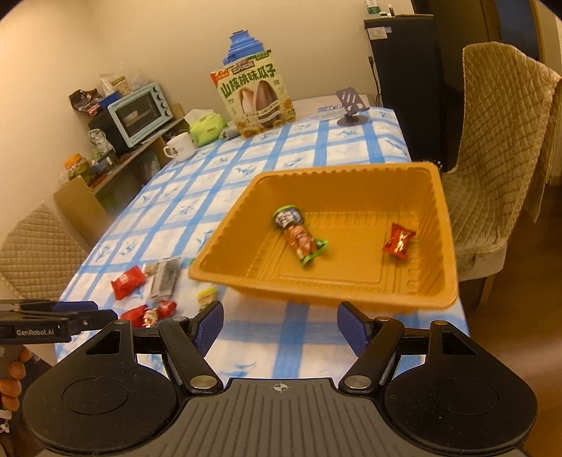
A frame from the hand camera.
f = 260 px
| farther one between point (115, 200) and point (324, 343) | point (115, 200) |
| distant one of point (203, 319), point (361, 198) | point (361, 198) |
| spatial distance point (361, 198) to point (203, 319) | 12.3 inches |
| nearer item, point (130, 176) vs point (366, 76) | point (366, 76) |
